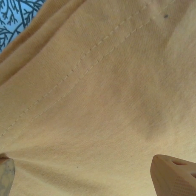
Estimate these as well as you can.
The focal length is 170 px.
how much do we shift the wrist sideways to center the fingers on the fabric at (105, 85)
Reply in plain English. Best guess: 1.2cm to the right.
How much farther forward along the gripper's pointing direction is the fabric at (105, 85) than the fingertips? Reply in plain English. Around 1.3cm forward.
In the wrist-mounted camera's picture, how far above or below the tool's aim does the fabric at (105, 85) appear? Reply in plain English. Should be 4.2cm up.
